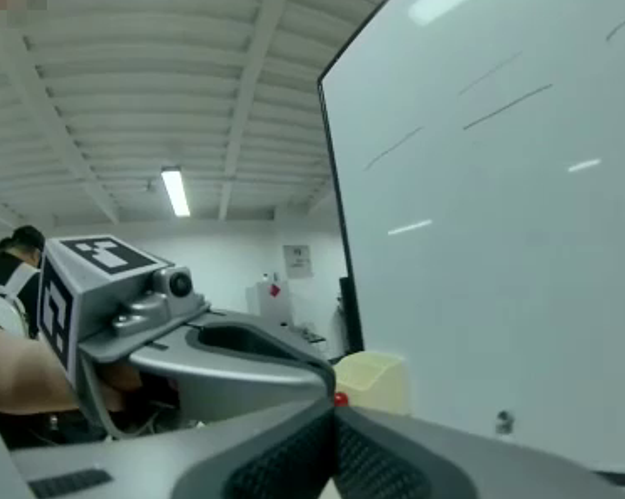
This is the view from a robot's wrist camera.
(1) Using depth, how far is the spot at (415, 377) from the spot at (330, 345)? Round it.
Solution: 3.5 m
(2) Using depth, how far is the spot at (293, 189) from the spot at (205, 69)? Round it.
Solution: 2.2 m
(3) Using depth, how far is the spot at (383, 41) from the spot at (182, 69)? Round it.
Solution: 1.8 m
